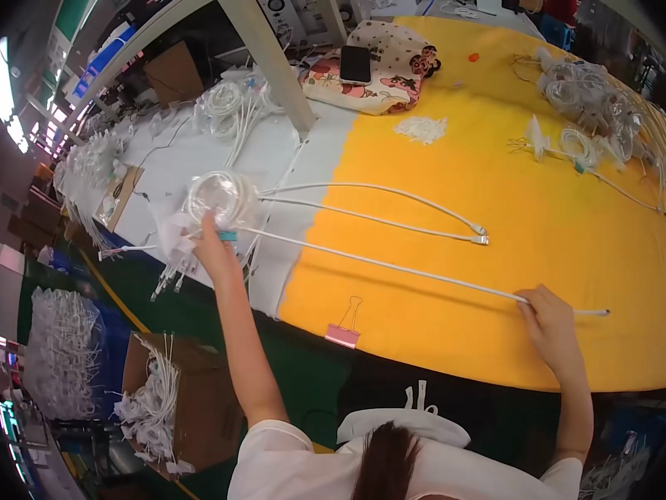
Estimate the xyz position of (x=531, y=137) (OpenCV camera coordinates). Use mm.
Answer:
(397, -221, 356)

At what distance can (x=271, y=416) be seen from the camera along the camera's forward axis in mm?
314

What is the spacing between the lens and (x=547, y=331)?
0.200 meters

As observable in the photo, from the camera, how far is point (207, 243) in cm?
31.9

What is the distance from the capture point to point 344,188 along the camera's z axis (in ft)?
1.524

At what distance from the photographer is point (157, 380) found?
30.64 inches

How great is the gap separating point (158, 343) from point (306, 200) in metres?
0.851

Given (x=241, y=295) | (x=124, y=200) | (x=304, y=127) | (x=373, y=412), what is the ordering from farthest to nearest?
(x=124, y=200) > (x=304, y=127) > (x=373, y=412) > (x=241, y=295)

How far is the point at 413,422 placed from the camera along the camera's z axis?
0.344 meters

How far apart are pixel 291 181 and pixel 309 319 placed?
0.902 feet

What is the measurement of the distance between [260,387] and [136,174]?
941 millimetres

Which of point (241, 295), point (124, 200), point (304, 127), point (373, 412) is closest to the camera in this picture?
point (241, 295)

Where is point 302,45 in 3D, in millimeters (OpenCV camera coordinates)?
(-102, -685, 651)

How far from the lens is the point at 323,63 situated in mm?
501

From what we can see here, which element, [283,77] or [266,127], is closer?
[283,77]

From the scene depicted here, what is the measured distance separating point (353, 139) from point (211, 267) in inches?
14.70

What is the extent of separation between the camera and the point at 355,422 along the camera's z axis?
0.389 metres

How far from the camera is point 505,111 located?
41.4 cm

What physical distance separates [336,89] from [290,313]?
1.570ft

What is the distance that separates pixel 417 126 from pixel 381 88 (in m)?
0.114

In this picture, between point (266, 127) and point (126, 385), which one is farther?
point (126, 385)

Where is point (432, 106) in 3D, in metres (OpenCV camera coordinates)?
(0.220, -0.315, 0.468)

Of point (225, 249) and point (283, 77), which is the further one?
point (283, 77)
